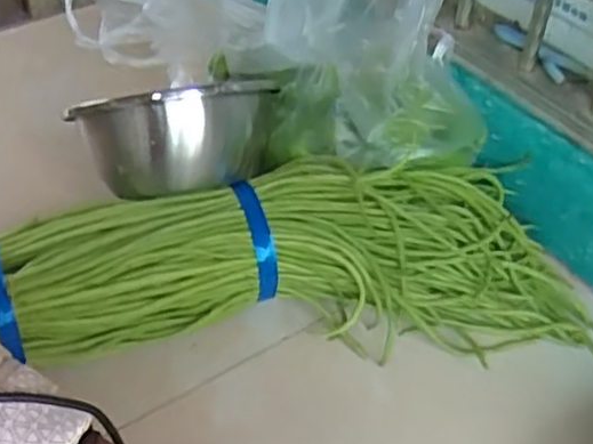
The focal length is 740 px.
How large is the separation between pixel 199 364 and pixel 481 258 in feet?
1.130

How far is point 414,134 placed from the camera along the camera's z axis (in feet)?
2.705

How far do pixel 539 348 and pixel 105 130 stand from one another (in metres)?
0.544

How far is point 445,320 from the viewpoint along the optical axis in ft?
2.760

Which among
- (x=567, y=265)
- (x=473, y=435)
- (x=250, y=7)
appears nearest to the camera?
(x=473, y=435)

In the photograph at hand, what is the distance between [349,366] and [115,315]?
0.263 metres

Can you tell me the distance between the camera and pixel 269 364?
82.0 centimetres

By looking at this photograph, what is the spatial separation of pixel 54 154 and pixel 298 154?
42.8 centimetres

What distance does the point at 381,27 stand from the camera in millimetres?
768

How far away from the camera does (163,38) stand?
1.042 m

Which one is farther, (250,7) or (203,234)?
(250,7)

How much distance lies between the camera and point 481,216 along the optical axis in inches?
33.98

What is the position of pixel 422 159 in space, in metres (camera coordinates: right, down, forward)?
(0.146, -0.072, 0.866)

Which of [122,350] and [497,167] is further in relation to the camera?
[497,167]

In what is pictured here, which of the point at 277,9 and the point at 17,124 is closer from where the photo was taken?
the point at 277,9

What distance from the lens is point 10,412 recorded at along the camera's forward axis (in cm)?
35.7

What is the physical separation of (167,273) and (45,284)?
0.398ft

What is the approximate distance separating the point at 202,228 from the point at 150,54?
383mm

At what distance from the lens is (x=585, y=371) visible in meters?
0.803

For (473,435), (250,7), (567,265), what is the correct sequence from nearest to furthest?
1. (473,435)
2. (567,265)
3. (250,7)

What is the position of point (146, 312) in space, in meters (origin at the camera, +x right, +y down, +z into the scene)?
(-0.156, 0.095, 0.764)

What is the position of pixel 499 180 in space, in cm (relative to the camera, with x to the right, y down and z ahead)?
(25.5, -5.0, 93.0)

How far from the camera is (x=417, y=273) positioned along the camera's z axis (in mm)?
827
